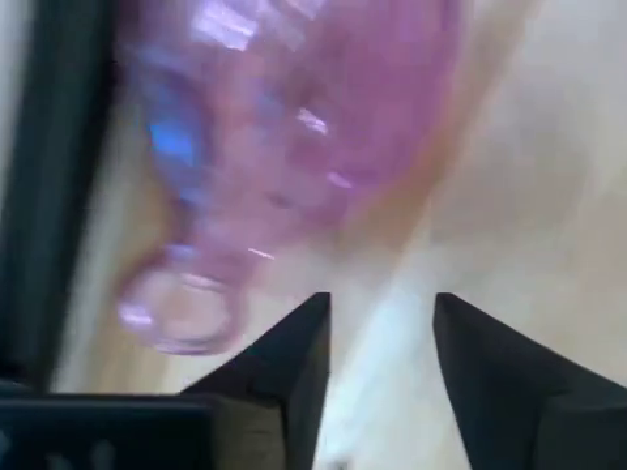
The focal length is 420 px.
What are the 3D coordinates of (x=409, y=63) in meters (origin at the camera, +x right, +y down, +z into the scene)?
(0.026, -0.047, 0.113)

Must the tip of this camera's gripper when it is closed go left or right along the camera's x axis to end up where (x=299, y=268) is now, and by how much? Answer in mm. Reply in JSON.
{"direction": "left", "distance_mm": 24}

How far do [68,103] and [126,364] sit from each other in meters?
0.091

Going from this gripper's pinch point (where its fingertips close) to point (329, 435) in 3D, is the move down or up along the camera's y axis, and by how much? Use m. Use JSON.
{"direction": "down", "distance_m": 0.054}

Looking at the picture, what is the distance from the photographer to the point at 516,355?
0.224ft

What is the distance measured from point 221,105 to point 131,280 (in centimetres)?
6.6

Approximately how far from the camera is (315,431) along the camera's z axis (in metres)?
0.086

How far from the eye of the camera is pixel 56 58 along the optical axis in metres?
0.116

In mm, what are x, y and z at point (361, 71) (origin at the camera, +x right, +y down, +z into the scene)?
(13, -45, 115)

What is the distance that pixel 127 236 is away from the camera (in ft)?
0.462

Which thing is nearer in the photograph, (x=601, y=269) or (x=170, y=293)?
(x=601, y=269)

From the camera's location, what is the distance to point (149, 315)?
149 millimetres

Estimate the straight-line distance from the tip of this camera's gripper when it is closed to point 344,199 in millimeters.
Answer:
37

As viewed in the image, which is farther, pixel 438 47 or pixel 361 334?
pixel 361 334

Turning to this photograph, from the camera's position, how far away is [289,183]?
128 mm

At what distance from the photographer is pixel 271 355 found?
71mm

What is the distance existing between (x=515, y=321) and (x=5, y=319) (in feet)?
0.529

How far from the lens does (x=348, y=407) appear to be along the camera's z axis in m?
0.150

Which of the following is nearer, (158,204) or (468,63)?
(468,63)

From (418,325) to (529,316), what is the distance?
0.116 feet

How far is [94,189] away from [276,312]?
6.8 centimetres

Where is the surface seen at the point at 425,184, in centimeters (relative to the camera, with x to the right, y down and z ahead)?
(3.3, -1.5, 12.2)

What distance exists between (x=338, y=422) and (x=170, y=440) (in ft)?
0.425

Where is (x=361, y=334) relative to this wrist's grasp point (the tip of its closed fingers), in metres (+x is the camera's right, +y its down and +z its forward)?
(-0.004, 0.014, 0.033)

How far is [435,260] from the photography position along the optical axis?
0.423 ft
